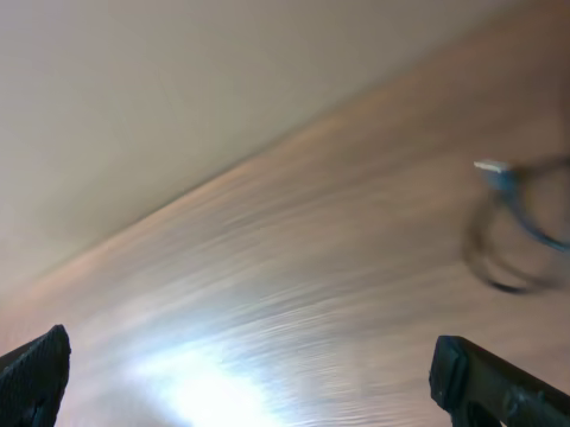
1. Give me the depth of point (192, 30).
Somewhere near 15.5 inches.
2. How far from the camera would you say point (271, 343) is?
It's about 17.1 inches away.
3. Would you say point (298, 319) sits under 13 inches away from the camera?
no
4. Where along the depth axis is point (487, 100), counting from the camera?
16.7 inches.
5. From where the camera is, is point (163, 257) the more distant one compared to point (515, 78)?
yes
